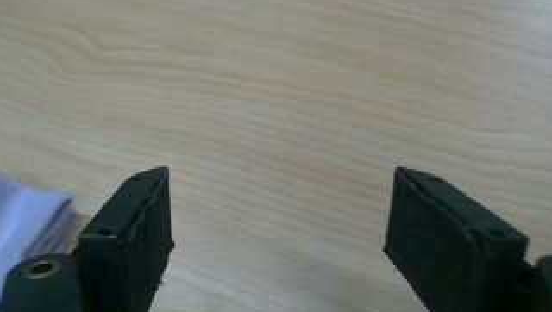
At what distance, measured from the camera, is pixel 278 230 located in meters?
0.14

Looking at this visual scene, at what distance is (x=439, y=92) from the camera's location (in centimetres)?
19.2

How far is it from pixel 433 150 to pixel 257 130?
0.08 meters

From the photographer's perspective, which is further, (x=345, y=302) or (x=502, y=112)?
(x=502, y=112)

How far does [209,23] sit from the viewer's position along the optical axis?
0.766 ft

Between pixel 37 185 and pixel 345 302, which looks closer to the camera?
pixel 345 302

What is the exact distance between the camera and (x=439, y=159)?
0.543 ft

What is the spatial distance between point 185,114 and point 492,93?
5.92 inches

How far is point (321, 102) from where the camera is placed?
189mm

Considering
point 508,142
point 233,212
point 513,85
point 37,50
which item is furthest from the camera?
point 37,50

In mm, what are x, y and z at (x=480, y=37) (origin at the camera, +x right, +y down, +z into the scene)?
(113, -66, 219)

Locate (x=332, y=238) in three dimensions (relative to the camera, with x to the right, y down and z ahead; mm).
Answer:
(21, 31, 143)

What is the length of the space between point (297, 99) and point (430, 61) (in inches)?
3.00

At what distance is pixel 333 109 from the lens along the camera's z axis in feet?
0.61

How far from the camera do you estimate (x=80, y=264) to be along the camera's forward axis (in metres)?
0.06

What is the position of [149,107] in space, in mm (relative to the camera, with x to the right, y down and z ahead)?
(-65, -25, 188)

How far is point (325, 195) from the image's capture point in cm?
15.5

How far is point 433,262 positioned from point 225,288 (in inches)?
2.95

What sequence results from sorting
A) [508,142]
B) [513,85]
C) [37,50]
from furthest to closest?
[37,50], [513,85], [508,142]

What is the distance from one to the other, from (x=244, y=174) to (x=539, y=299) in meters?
0.11

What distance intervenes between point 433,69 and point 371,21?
0.05m

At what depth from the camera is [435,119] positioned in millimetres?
180

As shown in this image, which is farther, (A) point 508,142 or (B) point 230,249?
(A) point 508,142
